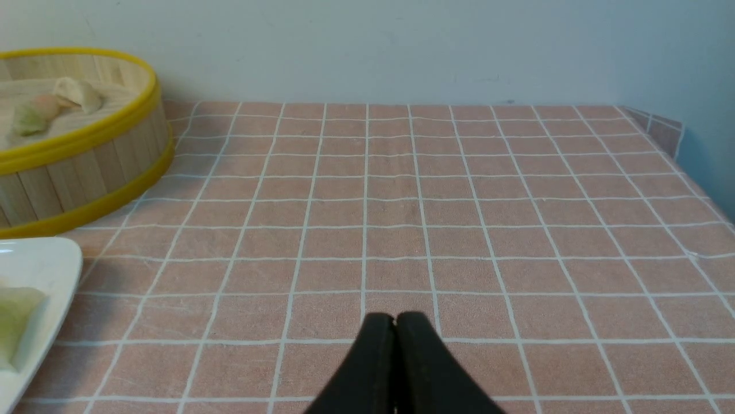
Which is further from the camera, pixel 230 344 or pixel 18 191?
pixel 18 191

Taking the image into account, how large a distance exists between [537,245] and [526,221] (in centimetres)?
3.2

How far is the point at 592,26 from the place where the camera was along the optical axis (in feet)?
1.843

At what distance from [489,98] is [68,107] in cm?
44.8

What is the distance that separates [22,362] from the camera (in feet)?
0.898

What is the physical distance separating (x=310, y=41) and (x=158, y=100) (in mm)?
184

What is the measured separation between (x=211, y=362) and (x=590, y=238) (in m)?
0.282

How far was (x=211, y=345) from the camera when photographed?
1.019 feet

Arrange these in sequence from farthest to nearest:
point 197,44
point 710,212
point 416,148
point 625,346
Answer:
point 197,44
point 416,148
point 710,212
point 625,346

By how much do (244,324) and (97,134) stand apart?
0.641 ft

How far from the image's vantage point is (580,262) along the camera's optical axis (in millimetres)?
373

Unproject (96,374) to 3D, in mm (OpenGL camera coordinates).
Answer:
(-159, -89, -295)

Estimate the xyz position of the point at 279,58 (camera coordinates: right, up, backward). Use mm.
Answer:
(-110, 175, -582)

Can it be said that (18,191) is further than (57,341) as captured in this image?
Yes

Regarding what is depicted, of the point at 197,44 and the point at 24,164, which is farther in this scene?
the point at 197,44

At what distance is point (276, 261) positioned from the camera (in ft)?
1.222

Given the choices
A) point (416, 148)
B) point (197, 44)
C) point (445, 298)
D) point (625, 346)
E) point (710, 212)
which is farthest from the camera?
point (197, 44)

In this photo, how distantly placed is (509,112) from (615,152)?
0.414 ft

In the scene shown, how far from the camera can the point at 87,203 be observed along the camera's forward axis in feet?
1.336

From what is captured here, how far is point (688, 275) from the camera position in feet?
1.185

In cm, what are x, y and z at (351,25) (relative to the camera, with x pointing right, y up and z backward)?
(-2.9, 20.4, -55.9)

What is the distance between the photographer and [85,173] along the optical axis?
397mm

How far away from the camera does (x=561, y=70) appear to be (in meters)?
0.590
